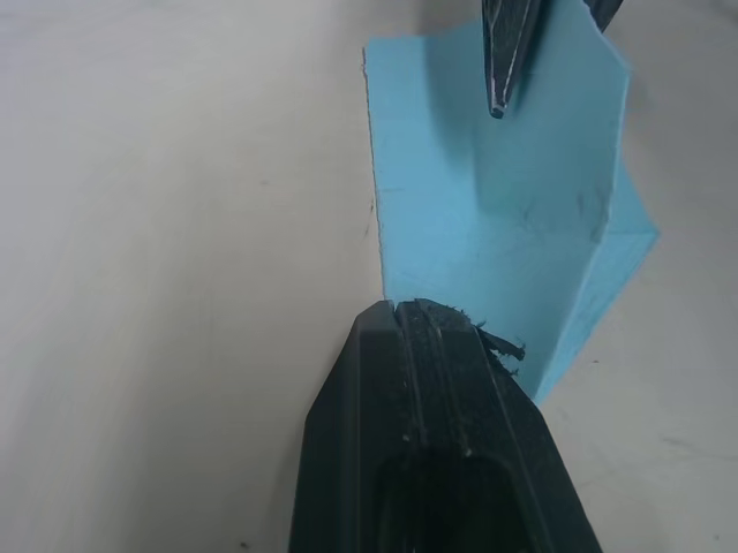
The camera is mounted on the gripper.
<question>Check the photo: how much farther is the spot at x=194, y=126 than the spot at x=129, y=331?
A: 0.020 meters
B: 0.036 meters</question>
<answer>B</answer>
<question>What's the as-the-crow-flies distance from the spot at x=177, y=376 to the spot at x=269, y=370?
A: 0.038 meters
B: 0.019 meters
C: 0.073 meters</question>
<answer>B</answer>
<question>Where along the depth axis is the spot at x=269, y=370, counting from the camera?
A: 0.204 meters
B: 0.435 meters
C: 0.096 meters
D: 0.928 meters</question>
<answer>C</answer>
